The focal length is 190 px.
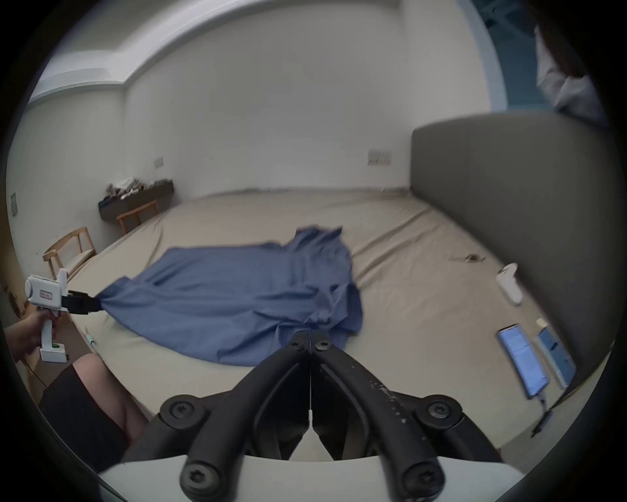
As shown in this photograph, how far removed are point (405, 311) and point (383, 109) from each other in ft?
4.576

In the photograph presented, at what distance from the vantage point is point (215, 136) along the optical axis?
4.127 ft

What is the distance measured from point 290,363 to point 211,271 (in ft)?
1.476

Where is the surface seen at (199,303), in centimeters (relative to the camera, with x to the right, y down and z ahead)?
(-24.2, 11.0, 33.4)

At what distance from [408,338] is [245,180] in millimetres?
1576

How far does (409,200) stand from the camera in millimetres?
1018

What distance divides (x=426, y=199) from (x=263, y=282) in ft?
3.452

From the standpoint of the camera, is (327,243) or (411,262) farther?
(327,243)

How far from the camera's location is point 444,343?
0.769ft

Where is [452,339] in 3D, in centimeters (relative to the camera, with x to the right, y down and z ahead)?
(23.9, 15.1, 23.6)

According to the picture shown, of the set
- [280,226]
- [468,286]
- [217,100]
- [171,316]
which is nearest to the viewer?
[171,316]

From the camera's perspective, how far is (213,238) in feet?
2.121

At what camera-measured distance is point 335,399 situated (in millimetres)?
63

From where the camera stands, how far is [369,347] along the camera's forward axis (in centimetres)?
25.6

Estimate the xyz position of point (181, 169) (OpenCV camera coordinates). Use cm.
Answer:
(-132.4, -82.0, 143.1)

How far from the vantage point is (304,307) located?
1.049ft

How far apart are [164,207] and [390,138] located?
7.859 ft

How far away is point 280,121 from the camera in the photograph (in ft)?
3.848

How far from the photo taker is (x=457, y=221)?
651 millimetres

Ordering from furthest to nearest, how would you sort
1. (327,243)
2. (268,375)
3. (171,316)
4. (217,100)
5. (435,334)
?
(217,100), (327,243), (171,316), (435,334), (268,375)

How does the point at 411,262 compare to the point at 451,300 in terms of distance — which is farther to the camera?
the point at 411,262

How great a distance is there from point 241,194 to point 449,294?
58.28 inches

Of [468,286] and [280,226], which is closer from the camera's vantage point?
[468,286]
